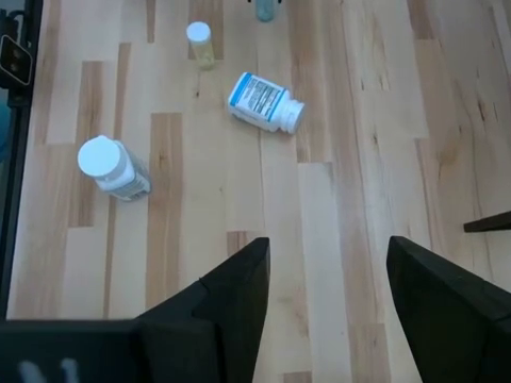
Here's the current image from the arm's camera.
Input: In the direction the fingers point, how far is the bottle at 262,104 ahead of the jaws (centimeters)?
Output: 31.4cm
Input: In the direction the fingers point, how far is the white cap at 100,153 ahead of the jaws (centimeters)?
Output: 22.2cm
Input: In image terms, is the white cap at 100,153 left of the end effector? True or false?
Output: true
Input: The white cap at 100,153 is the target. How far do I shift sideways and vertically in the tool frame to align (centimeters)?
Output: left: 20.0cm, then down: 2.3cm
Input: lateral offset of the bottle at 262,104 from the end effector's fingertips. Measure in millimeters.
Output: left: 55mm
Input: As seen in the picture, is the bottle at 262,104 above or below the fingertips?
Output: above
